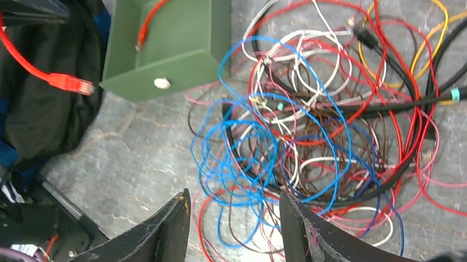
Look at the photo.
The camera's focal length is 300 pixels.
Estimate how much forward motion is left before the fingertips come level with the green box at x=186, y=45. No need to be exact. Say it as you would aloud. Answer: thirty-six centimetres
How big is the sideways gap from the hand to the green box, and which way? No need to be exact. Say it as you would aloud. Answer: eight centimetres left
